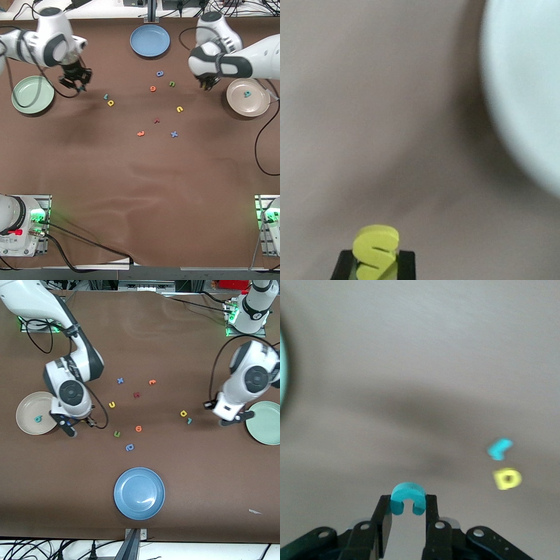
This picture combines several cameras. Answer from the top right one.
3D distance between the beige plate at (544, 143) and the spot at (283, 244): 17.8cm
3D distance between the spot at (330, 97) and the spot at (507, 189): 13.1cm
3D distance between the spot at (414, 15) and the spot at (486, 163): 10.4cm
